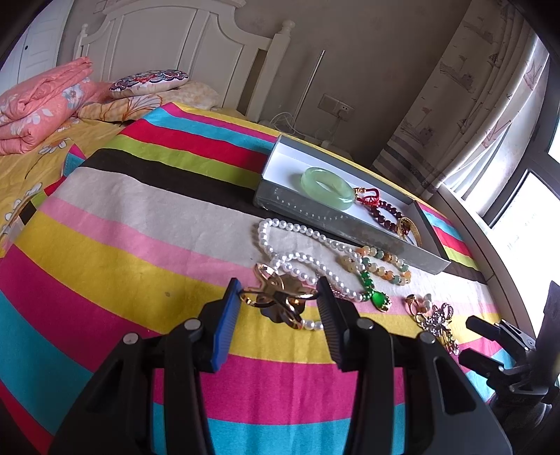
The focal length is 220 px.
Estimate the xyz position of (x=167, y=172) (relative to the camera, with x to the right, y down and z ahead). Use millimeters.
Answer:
(-123, -64, 210)

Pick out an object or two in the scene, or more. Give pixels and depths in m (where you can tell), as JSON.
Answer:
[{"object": "green pendant", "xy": [380, 299], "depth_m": 0.181}, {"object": "jade bangle", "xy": [327, 187]}, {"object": "orange-green bead bracelet", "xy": [385, 263]}, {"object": "pearl necklace", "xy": [299, 256]}, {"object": "grey box", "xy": [336, 219], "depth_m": 0.216}, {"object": "dark red bead bracelet", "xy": [387, 214]}]

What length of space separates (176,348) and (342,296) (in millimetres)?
143

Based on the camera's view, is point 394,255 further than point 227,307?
Yes

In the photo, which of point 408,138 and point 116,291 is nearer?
point 116,291

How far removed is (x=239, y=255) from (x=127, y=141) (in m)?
0.232

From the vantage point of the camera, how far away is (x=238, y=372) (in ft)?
0.345

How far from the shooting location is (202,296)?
0.133 metres

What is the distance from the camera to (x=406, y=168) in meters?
0.776

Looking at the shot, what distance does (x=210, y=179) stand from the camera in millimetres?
229

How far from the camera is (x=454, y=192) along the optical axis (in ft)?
2.089

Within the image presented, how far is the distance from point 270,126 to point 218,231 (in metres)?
0.897

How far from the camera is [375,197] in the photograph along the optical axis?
319 mm

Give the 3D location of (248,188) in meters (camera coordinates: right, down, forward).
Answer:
(-0.035, -0.048, 0.239)

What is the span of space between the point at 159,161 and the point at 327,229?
210 millimetres

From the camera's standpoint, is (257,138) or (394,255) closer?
(394,255)

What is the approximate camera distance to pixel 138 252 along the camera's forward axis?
0.134 metres

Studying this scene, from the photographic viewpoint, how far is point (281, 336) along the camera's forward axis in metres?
0.132
